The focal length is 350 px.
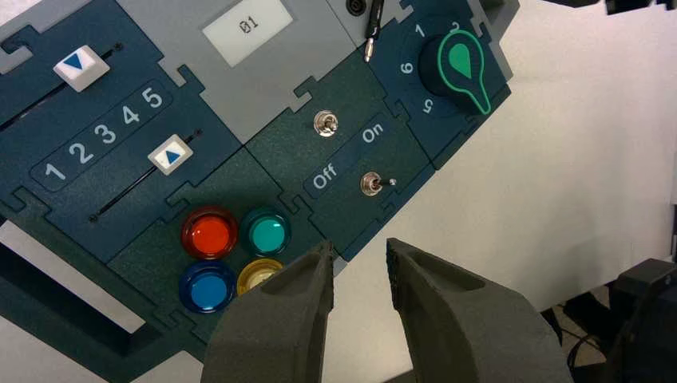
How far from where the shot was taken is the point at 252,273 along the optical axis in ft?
0.718

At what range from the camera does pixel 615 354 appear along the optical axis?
1.296ft

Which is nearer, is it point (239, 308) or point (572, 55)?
point (239, 308)

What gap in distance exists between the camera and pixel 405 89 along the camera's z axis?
25.0 cm

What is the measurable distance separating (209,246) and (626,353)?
46.8cm

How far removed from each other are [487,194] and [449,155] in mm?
163

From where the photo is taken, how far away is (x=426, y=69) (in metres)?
0.245

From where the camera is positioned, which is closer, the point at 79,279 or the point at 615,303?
the point at 79,279

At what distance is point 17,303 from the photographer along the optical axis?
17.5 cm

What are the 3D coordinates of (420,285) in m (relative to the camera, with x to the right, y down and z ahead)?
(0.024, 0.027, 0.099)

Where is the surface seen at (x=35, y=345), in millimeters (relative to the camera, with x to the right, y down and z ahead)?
(-217, 110, 247)

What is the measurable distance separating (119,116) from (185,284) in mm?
100

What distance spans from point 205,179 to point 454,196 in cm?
27.9

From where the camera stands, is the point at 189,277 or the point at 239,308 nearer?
the point at 239,308

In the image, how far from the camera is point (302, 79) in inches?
8.66

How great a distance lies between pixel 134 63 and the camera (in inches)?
7.18

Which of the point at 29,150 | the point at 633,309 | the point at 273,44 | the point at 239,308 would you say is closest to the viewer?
the point at 239,308

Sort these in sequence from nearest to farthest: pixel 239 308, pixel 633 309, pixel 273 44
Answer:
pixel 239 308
pixel 273 44
pixel 633 309

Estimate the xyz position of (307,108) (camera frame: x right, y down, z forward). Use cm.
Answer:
(-1.9, -5.4, 22.4)

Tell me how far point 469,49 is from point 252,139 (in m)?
0.164

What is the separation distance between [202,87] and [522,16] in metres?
0.384

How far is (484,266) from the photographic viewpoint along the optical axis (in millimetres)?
412

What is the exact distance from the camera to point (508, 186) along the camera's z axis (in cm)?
42.0
